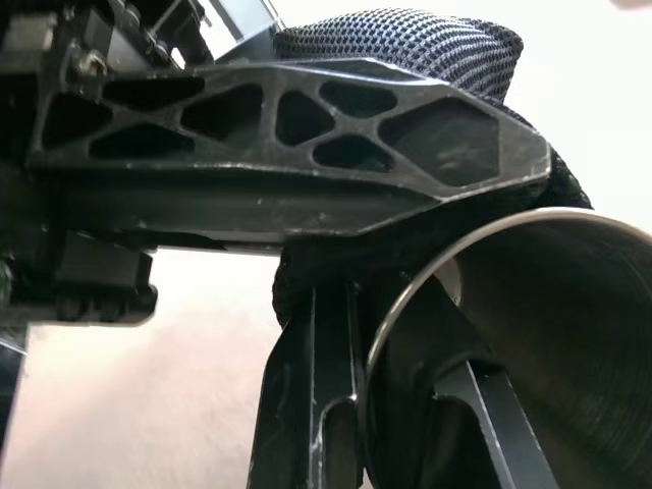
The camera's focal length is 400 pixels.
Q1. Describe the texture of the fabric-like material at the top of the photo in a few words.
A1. A woven, mesh-like texture

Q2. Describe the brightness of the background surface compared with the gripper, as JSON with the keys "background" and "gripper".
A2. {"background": "bright", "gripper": "dark"}

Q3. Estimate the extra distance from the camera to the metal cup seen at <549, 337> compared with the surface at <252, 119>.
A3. 0.034 metres

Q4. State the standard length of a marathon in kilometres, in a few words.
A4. About 42.2 kilometres

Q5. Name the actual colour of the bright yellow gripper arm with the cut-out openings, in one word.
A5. Black

